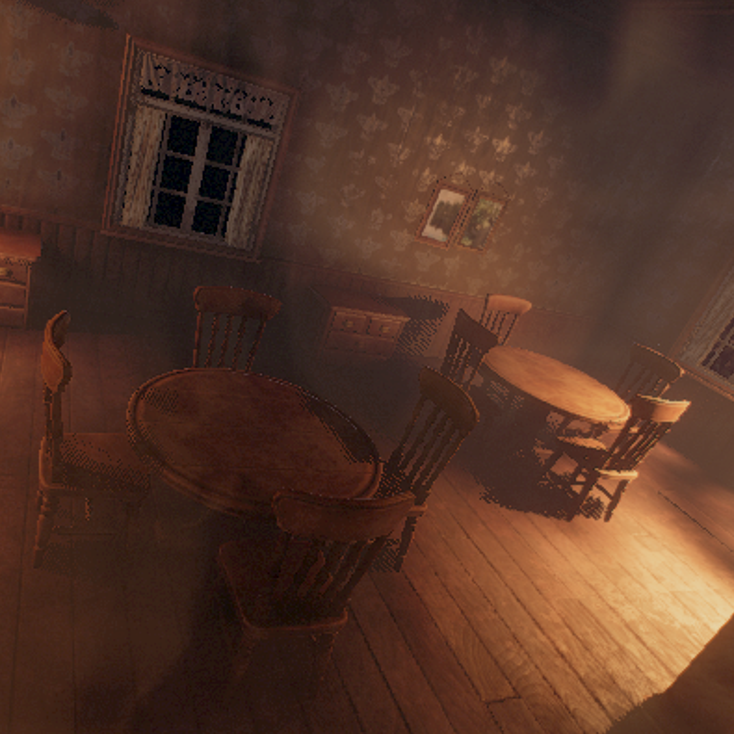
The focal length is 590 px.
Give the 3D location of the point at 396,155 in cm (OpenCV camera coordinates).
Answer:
(25, -216, 637)

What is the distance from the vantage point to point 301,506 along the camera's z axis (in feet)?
6.82

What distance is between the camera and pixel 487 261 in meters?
7.52

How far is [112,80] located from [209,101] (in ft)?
2.72

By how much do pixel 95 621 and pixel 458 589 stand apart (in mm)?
2226

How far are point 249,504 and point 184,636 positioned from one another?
0.82 m

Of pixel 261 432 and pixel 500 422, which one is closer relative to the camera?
pixel 261 432

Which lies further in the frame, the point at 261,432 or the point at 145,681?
the point at 261,432

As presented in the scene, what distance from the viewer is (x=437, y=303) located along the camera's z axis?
24.5 ft

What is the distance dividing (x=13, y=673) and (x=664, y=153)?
27.5 ft

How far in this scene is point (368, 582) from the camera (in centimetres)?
359

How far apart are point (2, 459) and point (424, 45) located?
17.2 ft

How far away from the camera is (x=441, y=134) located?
21.3 feet

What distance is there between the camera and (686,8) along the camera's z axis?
19.1 feet

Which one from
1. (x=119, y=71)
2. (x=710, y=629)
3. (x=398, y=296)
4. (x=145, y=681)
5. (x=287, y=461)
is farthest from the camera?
(x=398, y=296)

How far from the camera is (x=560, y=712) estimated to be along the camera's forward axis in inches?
127

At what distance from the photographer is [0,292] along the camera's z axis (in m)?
4.65

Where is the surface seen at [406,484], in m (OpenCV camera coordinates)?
(0.22, 0.74, 3.74)

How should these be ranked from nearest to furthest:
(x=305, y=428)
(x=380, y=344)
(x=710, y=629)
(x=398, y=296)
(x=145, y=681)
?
(x=145, y=681), (x=305, y=428), (x=710, y=629), (x=380, y=344), (x=398, y=296)

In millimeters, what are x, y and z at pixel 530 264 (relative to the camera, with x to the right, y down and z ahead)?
(1951, -1234, 7831)

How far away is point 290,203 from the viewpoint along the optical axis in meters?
6.11

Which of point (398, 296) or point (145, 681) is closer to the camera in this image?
point (145, 681)

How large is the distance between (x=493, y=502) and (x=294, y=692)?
2687 mm
